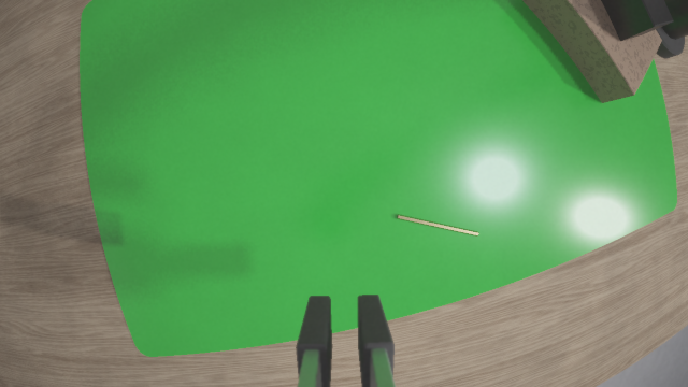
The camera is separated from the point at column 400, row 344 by 24.2 cm.
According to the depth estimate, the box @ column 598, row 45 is 19.9 cm from the camera.
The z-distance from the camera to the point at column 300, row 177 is 23.1 cm.
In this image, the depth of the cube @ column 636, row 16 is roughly 16.6 cm.
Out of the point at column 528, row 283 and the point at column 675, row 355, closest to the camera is the point at column 528, row 283.
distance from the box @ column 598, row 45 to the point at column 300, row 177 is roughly 26.1 cm
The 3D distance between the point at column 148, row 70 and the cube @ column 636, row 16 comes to 38.7 cm.
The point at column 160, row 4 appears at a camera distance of 21.8 cm.
